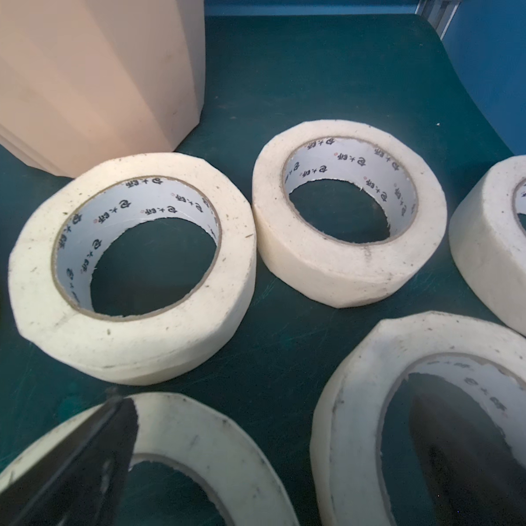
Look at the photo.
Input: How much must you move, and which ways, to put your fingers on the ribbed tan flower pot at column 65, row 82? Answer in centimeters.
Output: 10.4 to the left; 9.4 up; 10.8 forward
